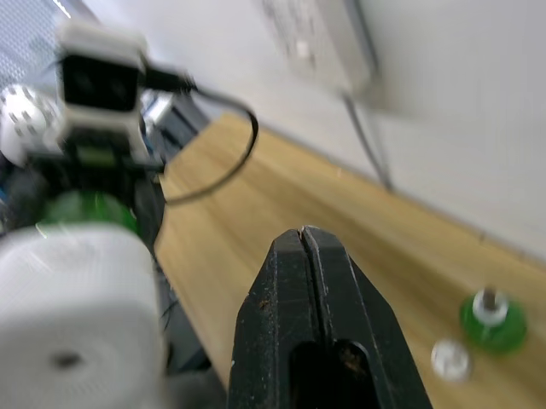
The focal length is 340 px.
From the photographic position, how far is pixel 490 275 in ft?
0.99

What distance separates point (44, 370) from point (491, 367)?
301mm

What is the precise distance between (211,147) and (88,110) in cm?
51.4

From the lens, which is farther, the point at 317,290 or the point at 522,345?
the point at 522,345

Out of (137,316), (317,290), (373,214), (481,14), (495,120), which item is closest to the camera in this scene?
(317,290)

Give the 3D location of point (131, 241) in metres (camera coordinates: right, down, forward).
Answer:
(-0.052, 0.013, 0.122)

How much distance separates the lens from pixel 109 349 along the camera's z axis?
4.00 inches

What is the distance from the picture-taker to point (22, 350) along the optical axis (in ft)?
0.30

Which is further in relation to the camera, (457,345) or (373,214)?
(373,214)

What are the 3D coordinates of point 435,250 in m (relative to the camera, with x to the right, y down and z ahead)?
(0.166, 0.046, 0.342)

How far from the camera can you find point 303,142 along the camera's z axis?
549 mm

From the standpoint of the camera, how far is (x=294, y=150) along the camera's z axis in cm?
55.9

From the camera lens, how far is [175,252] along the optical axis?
0.54 metres

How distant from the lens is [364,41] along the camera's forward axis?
0.795ft

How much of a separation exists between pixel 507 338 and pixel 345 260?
0.810 ft

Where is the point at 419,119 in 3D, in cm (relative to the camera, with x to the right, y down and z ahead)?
(12.2, -7.3, 27.9)

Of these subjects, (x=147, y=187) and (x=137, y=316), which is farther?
(x=147, y=187)

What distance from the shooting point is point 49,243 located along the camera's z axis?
0.345ft

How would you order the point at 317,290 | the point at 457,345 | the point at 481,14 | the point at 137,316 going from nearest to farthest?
the point at 317,290 < the point at 137,316 < the point at 481,14 < the point at 457,345

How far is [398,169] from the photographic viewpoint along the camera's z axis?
372mm

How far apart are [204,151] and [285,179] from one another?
0.26m

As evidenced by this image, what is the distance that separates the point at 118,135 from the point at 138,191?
4.2 cm

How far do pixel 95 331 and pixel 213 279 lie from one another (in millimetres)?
376
